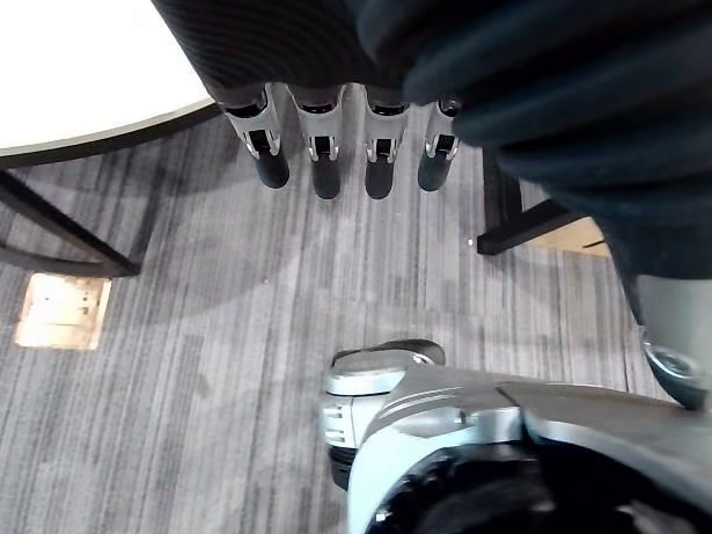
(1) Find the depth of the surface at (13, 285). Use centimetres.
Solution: approximately 52.9 cm
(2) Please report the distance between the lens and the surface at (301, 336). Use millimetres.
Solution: approximately 582 mm
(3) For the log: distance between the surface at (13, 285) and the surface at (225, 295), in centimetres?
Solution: approximately 30.1 cm
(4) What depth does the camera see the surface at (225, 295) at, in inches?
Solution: approximately 22.7 in
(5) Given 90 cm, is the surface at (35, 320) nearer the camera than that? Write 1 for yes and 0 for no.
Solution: 1
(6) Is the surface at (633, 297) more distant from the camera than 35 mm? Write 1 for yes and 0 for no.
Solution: 1
